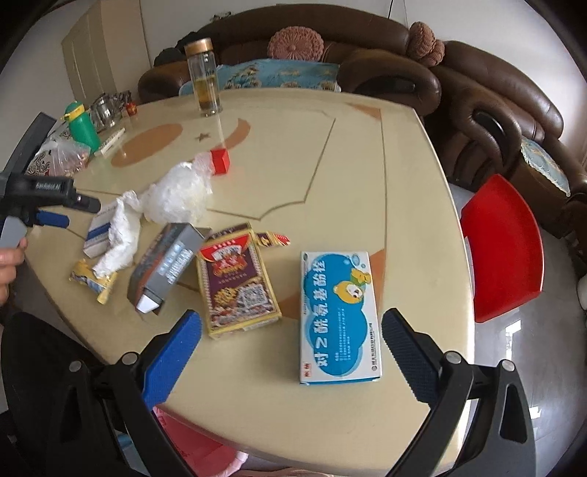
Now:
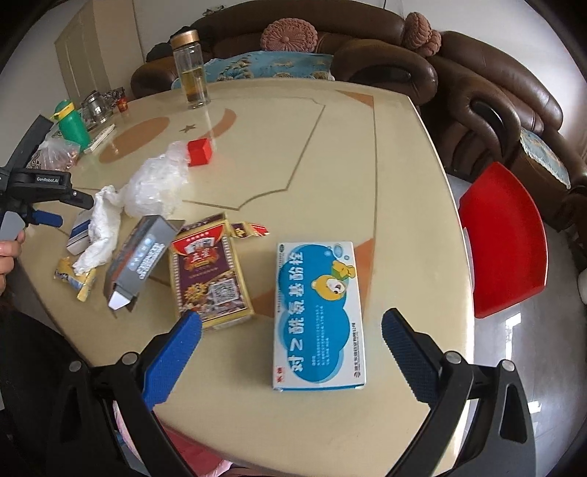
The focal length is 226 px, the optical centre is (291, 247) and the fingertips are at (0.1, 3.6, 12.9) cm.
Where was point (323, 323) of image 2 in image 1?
[345, 323]
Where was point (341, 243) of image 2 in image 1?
[358, 252]
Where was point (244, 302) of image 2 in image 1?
[273, 306]
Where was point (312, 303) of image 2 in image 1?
[335, 306]
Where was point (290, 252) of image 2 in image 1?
[313, 261]
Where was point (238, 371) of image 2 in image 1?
[268, 368]
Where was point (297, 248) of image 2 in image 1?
[320, 257]
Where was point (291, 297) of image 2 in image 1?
[316, 300]
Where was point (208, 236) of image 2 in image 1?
[235, 244]
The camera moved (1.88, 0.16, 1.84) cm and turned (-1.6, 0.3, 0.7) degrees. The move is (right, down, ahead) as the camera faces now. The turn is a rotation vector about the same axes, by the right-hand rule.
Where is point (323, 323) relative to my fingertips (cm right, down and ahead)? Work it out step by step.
Match in image 1: (345, 323)
Lens distortion: too large to triangulate
Depth by eye ≈ 14.1 cm
Right of the camera ≈ 2.1 cm
Down from the camera ≈ 4.9 cm
From the fingertips = (right, down, depth) − fingertips = (2.1, 4.9, 14.1) − (0.1, 3.6, 12.9) = (2.0, 1.3, 1.2) cm
Would the fingertips close on that exact spot? maybe
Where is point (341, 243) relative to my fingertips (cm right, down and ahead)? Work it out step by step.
Match in image 1: (358, 252)
Lens distortion: too large to triangulate
Depth by eye ≈ 17.4 cm
Right of the camera = (x − centre x) × depth ÷ focal length = (341 − 291) × 17.4 ÷ 226 = 3.8 cm
Down from the camera = (y − centre y) × depth ÷ focal length = (243 − 247) × 17.4 ÷ 226 = -0.3 cm
From the fingertips = (right, down, depth) − fingertips = (3.8, -0.3, 17.4) − (0.1, 3.6, 12.9) = (3.7, -3.9, 4.5) cm
Would the fingertips close on that exact spot? no
